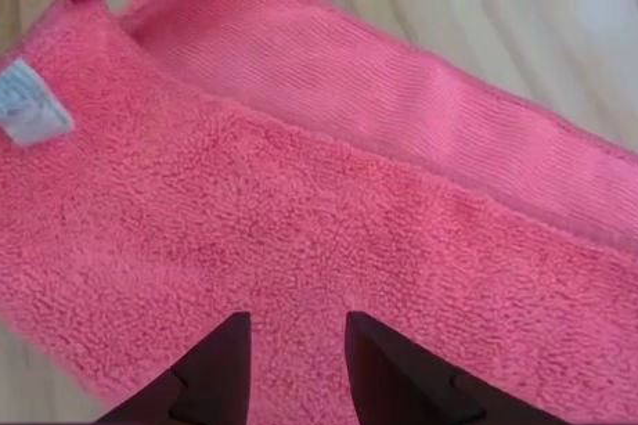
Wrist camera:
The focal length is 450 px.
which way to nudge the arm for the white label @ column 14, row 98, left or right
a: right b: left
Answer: b
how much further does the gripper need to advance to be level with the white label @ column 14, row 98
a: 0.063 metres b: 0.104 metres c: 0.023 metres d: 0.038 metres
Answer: a
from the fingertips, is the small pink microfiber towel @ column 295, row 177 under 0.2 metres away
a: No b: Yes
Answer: b
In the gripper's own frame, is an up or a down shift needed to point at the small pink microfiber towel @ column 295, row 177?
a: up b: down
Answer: a
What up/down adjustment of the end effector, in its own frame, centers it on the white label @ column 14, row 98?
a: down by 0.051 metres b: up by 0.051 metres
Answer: b
